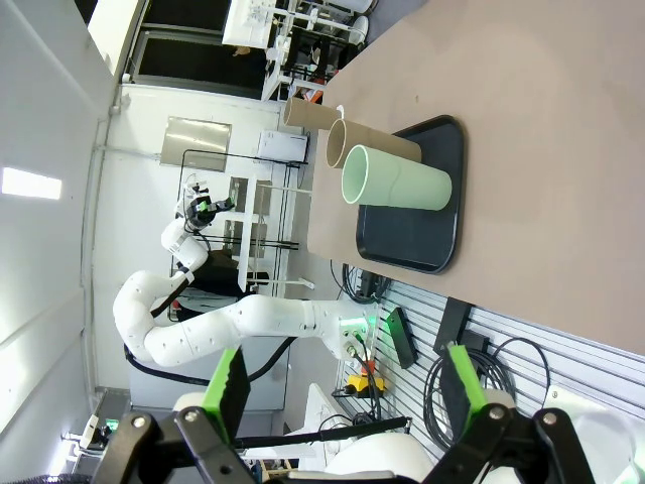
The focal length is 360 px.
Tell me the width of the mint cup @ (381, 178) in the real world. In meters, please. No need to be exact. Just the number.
0.07
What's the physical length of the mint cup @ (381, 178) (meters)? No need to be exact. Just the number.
0.17
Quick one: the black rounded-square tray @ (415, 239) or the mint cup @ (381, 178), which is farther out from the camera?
black rounded-square tray
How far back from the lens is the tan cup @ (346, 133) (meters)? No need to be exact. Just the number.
0.56
